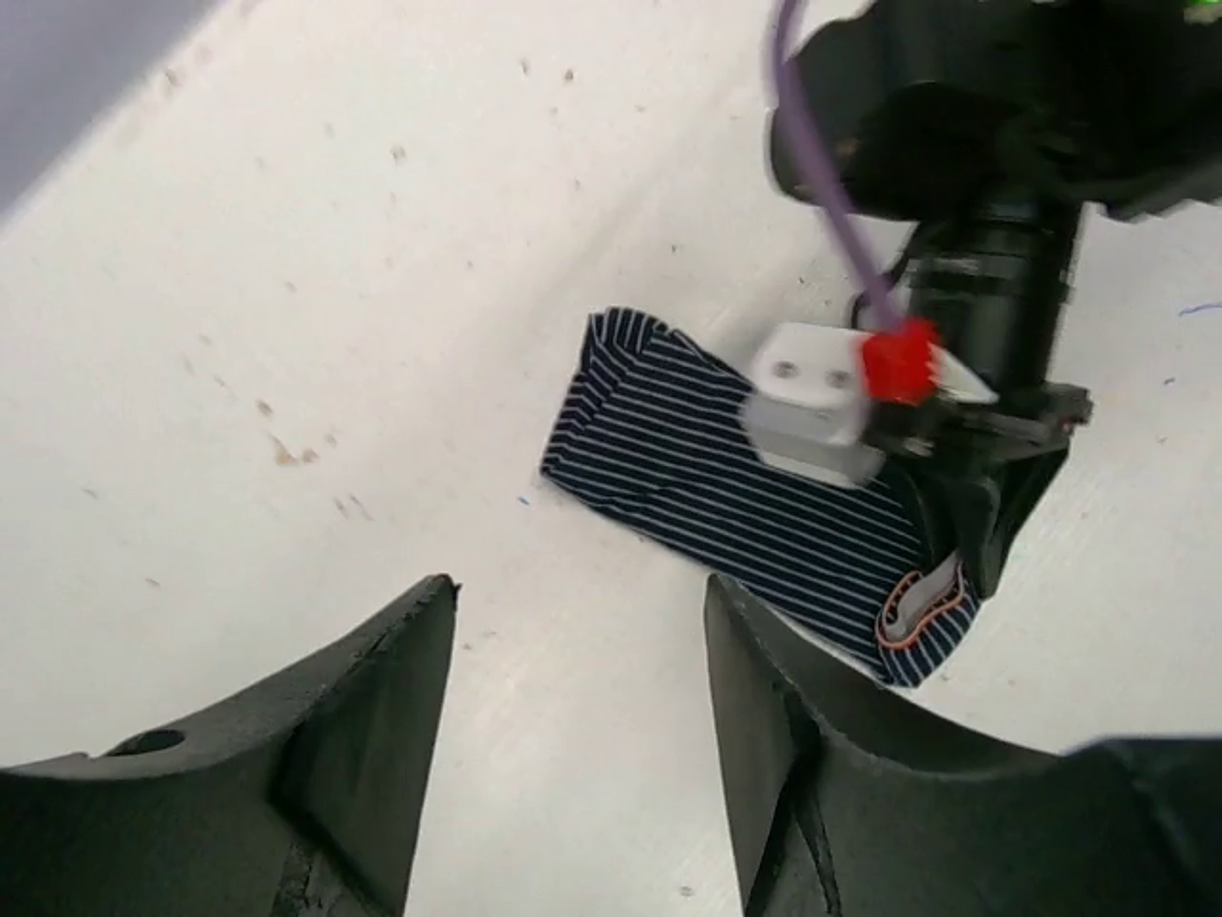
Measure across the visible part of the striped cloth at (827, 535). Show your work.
Physical span ≈ 22.4 cm
Edges: (573, 382), (971, 621)
Span in pixels = √((971 - 573)² + (621 - 382)²) = 464 px
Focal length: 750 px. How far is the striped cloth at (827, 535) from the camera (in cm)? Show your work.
Depth = focal length · physical span / span in pixels = 750 · 22.4 / 464 = 36.2 cm
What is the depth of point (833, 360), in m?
0.230
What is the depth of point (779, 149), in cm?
25.6
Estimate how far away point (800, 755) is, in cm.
7.6
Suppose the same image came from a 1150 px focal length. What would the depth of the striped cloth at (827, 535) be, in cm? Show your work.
Depth = focal length · physical span / span in pixels = 1150 · 22.4 / 464 = 55.5 cm
